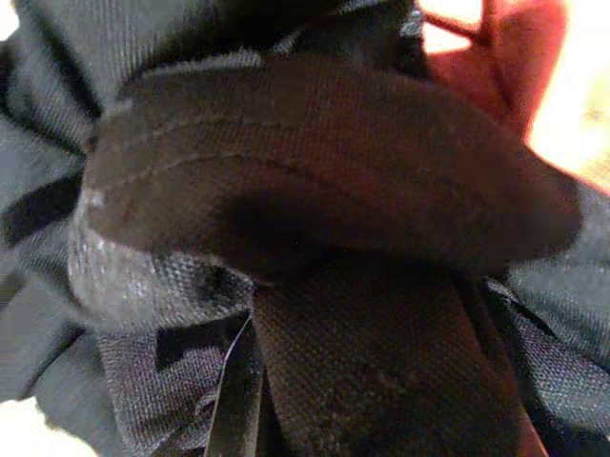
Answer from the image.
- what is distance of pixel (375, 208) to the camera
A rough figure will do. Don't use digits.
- Seven centimetres
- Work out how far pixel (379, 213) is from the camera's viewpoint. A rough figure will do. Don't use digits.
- Seven centimetres
